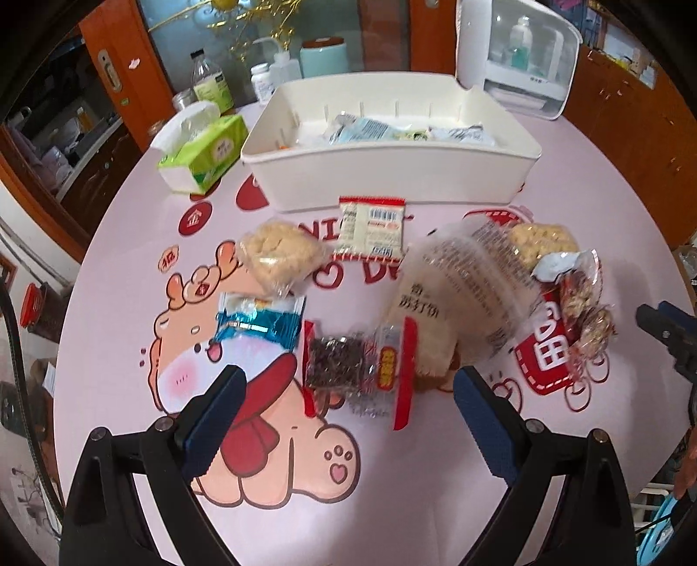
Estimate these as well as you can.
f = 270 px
For the blue foil packet at (259, 322) versus the small white-and-red packet at (370, 229), closer to the camera is the blue foil packet.
Along the camera's viewing axis, the white bin at (392, 174) is 24 cm out.
The distance from the camera to pixel (391, 89) is 34 cm.
In the comparison between pixel (512, 238) and pixel (165, 122), the closer to the camera is pixel (512, 238).
Pixel (190, 159) has a depth from the camera of 28 cm.
Measured from the camera, pixel (129, 275) is 29 cm away.
From the lens, pixel (443, 245) is about 19 cm away.
The distance of the small white-and-red packet at (370, 229) from the blue foil packet at (259, 322) is about 13 cm.
